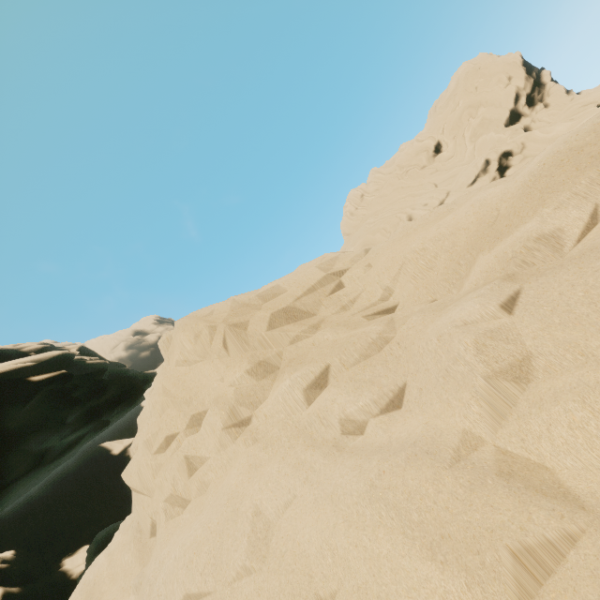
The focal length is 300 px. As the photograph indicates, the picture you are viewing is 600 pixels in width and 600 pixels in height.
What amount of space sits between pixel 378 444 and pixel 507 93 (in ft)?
165

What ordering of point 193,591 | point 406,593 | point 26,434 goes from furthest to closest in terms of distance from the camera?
1. point 26,434
2. point 193,591
3. point 406,593

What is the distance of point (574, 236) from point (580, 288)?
41 centimetres

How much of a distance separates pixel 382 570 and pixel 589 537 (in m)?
0.80

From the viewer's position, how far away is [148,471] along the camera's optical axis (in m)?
3.33

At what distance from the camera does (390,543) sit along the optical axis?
1.39 metres

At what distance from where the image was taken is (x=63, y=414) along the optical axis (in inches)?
455

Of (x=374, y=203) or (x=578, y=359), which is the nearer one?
(x=578, y=359)

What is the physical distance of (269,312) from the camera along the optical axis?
3.41m

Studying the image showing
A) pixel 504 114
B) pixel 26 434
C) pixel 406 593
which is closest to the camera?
pixel 406 593

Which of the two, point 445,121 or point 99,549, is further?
point 445,121

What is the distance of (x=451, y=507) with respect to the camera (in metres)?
1.33

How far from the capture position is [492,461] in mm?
1406

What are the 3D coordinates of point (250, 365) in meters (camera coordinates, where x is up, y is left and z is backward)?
(-0.67, 0.51, -3.11)

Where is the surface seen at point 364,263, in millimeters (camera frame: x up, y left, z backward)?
(435, -774, -3615)

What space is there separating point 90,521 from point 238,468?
53.1 meters

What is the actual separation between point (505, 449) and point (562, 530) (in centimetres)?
36

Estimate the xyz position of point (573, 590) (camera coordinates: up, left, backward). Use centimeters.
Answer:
(-98, -93, -102)

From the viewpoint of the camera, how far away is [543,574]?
1084mm

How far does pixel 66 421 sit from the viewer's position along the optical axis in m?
11.8

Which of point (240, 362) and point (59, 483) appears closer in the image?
point (240, 362)

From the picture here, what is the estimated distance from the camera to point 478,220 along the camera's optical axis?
243 centimetres

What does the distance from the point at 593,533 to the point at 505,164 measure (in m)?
44.3
